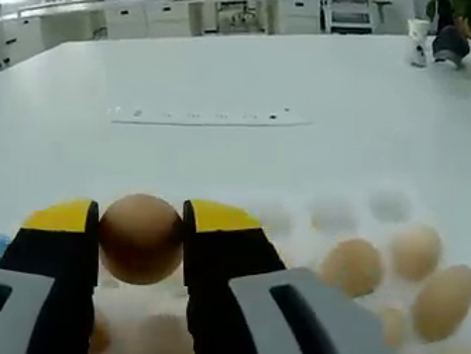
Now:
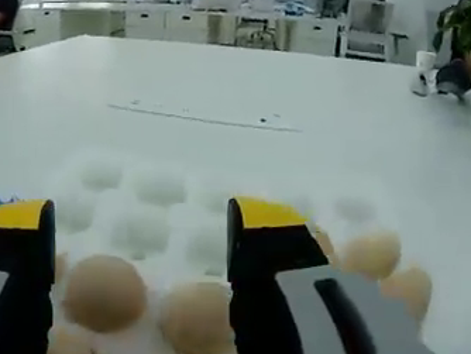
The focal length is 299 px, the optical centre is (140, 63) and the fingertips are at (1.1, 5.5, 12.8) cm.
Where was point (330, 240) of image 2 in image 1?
[372, 245]
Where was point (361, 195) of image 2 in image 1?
[390, 189]
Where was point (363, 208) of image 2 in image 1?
[397, 204]
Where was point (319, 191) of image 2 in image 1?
[347, 190]
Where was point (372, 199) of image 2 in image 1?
[402, 192]
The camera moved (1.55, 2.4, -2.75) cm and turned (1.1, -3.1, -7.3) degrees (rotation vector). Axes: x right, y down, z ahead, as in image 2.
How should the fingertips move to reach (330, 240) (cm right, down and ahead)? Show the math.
In image 1: (372, 245)
Lens distortion: too large to triangulate
Depth ≈ 13.9 cm
Right of the camera ≈ 12.3 cm
Down from the camera ≈ 11.4 cm
From the fingertips = (right, down, depth) − fingertips = (12.3, 11.4, 13.9) − (1.1, 5.5, 12.8) = (11.2, 5.9, 1.1) cm
Is that point where the fingertips would close? no
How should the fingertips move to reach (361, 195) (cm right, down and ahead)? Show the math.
In image 1: (390, 189)
Lens distortion: too large to triangulate
Depth ≈ 18.1 cm
Right of the camera ≈ 18.5 cm
Down from the camera ≈ 11.0 cm
From the fingertips = (right, down, depth) − fingertips = (18.5, 11.0, 18.1) − (1.1, 5.5, 12.8) = (17.4, 5.5, 5.3) cm
Is that point where the fingertips would close? no
